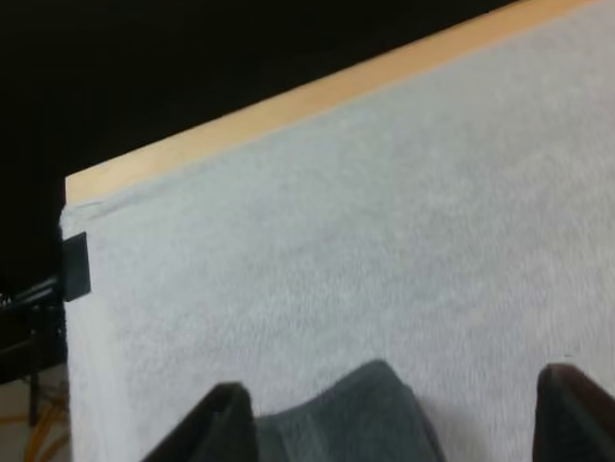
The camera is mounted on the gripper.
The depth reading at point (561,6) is 660 mm.
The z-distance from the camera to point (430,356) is 498 mm.
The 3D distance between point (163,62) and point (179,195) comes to 419 mm.
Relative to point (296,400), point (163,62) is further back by 508 mm.
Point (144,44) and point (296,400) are 642 mm apart.
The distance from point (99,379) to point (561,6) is 513 mm.
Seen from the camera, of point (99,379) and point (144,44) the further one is point (144,44).
